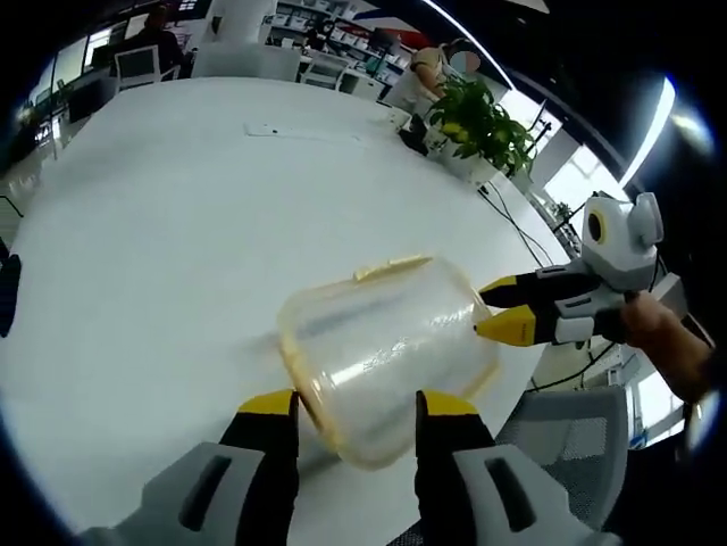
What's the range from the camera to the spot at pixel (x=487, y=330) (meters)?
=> 0.158 m
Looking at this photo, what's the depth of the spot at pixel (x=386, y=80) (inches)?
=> 140.9 in
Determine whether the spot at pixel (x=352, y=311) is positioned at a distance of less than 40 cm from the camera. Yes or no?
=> yes
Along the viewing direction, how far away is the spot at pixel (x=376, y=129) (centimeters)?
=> 62.0 cm
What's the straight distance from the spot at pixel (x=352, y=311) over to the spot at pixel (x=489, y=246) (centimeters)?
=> 44.5 cm
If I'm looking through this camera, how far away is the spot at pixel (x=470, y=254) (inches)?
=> 16.1 in
